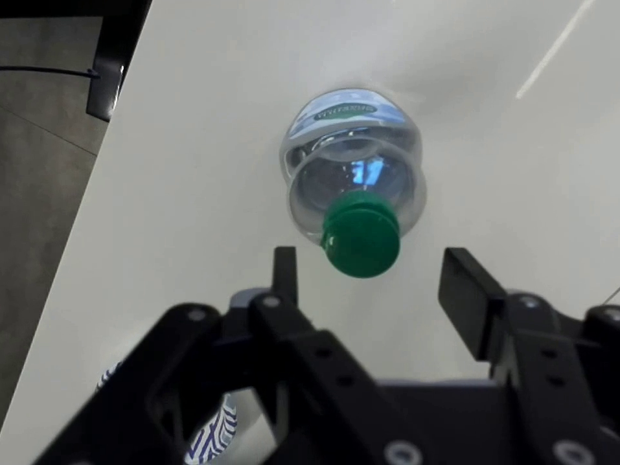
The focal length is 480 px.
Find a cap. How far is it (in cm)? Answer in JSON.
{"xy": [362, 241], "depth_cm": 17.7}
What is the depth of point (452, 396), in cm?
9.3
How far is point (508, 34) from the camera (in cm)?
35.7
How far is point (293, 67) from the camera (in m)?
0.379
